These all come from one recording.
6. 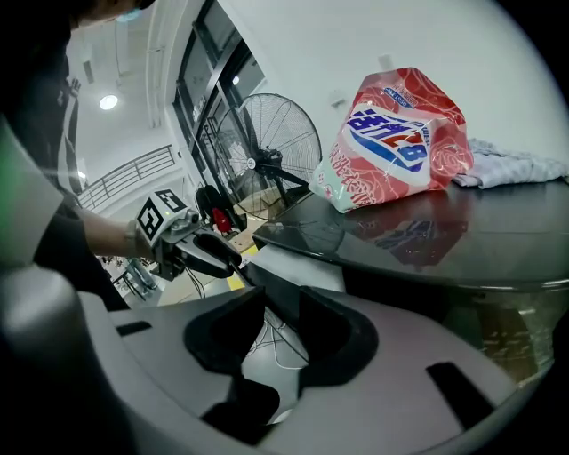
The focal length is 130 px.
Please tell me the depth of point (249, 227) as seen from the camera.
About 159.6 centimetres.
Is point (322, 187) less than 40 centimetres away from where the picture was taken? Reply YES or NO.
YES
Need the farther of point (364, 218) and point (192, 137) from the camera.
That would be point (192, 137).
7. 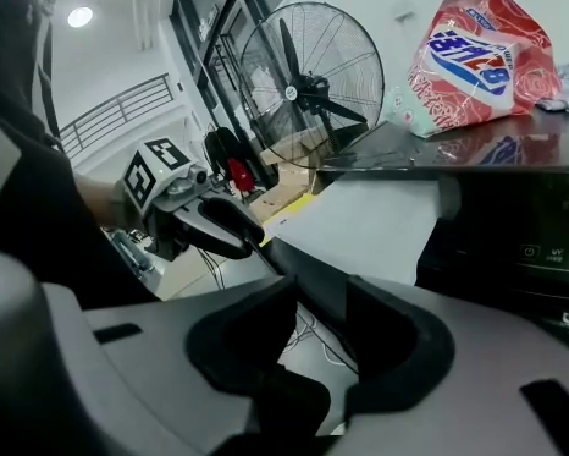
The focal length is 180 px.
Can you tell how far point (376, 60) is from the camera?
I'd say 42.3 centimetres.
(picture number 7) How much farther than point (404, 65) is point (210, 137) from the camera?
About 235.0 centimetres further away.
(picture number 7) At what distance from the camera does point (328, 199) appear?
26.3 centimetres, roughly.
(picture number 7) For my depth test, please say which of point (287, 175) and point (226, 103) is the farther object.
Point (226, 103) sits farther back.
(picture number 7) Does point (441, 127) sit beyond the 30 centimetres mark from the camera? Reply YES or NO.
NO
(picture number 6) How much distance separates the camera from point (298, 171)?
Roughly 71.3 centimetres from the viewpoint.
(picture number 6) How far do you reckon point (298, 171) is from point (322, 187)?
Roughly 54.5 centimetres in a straight line.
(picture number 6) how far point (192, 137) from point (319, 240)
About 412.4 centimetres apart.
